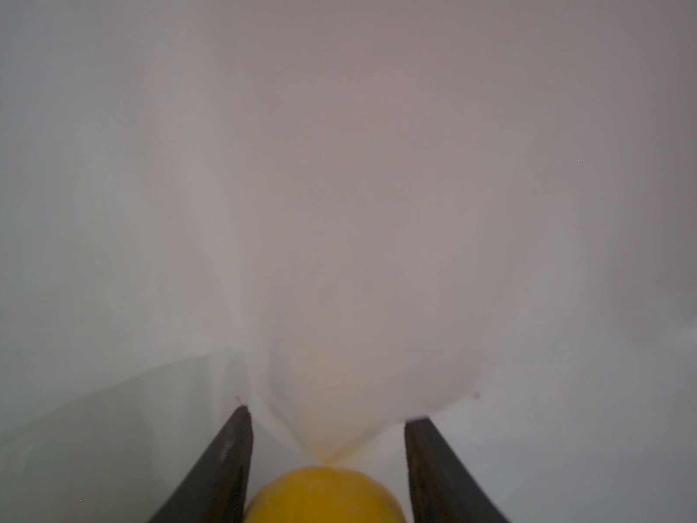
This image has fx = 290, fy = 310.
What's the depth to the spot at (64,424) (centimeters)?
14.8 centimeters
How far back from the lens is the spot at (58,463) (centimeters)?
13.8 centimeters
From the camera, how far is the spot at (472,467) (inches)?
8.2 inches
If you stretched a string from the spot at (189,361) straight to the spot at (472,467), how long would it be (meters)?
0.204 meters
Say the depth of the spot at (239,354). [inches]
8.3 inches
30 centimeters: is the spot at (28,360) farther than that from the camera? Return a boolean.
false
